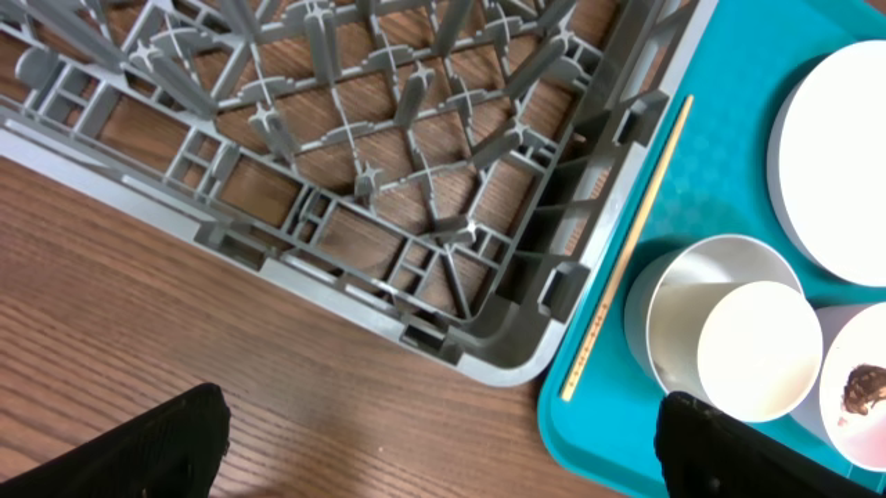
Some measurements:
| Fingers up or down in cam image for the cup at pixel (847, 423) | down |
| the cup at pixel (847, 423) along-axis offset from fingertips (inches) | 7.0 |
| the cup at pixel (847, 423) lateral offset from jaws (inches) | right by 12.1 |
